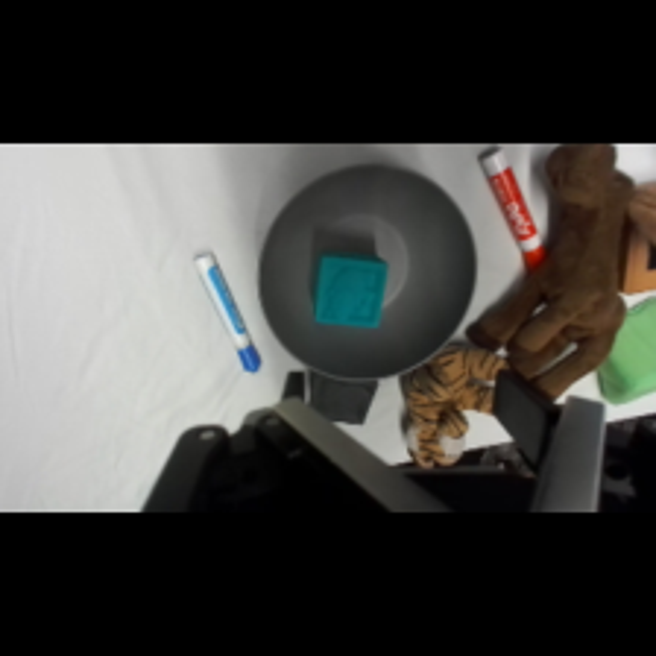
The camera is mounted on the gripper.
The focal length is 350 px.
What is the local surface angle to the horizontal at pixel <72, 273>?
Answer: 0 deg.
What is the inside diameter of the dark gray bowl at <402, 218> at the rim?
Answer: 0.17 metres.
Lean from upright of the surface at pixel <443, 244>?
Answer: 31 deg.
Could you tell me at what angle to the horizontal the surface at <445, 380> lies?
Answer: 22 deg.
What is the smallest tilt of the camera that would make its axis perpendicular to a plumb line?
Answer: 70 deg.
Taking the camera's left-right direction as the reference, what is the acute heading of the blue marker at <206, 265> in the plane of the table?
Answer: 72 deg.
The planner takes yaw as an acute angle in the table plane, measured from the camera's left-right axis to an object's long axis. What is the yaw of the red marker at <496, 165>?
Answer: 56 deg.
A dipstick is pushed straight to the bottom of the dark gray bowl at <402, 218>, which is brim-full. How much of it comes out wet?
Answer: 0.05 metres.
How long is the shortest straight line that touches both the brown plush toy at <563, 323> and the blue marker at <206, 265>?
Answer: 0.21 metres.
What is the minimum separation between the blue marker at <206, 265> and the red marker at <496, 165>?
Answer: 0.24 metres.
